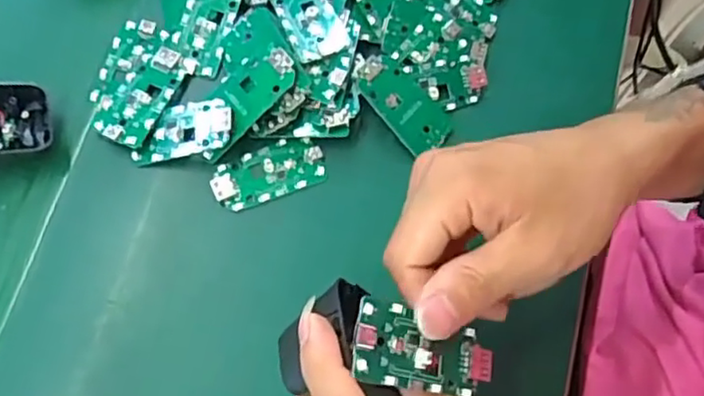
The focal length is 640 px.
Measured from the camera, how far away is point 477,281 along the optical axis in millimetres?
244

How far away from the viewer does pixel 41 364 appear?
0.324 metres

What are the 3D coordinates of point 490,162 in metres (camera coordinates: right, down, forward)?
(0.054, -0.014, 0.252)

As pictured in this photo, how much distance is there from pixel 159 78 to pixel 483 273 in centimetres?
22.7

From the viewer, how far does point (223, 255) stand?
346 millimetres

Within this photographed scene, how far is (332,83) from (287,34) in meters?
0.040

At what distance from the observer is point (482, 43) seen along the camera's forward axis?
15.51 inches

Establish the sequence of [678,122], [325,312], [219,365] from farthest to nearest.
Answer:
[219,365], [678,122], [325,312]

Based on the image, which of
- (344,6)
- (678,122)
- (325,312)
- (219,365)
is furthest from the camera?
(344,6)

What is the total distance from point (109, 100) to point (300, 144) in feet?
0.365

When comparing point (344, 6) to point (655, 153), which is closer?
point (655, 153)

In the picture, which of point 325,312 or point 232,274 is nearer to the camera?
point 325,312

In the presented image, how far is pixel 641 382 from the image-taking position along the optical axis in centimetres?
40.2

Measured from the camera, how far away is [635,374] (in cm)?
40.6

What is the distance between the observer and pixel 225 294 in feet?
1.115

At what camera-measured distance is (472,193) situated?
246 millimetres

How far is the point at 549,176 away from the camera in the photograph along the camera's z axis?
9.93 inches

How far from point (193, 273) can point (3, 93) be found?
0.148 m

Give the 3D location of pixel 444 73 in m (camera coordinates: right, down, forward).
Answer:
(0.055, -0.074, 0.384)

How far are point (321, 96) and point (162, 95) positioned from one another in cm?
9.2

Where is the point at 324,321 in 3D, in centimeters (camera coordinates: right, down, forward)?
(-1.1, 4.8, 24.4)

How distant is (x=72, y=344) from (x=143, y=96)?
0.142m
